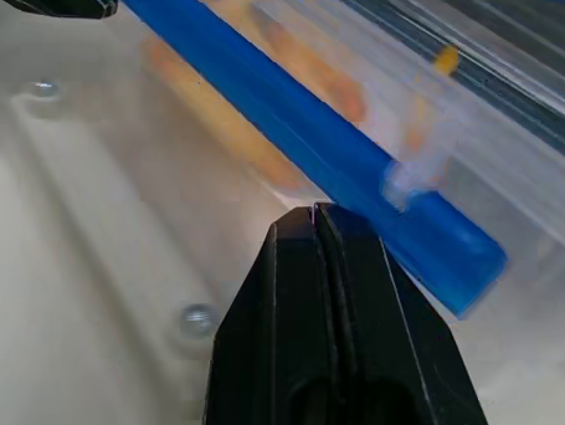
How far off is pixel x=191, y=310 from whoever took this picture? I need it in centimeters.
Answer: Pixel x=191, y=310 sits about 16.2 centimeters away.
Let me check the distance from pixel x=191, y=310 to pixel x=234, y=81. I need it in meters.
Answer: Just about 0.079 meters.
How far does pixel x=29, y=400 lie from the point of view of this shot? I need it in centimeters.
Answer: It's roughly 14.3 centimeters from the lens.
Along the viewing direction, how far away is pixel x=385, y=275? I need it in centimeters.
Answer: Looks like 7.0 centimeters.
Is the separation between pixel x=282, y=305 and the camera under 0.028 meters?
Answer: no
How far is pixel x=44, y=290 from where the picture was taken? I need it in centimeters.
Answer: That's 16.2 centimeters.
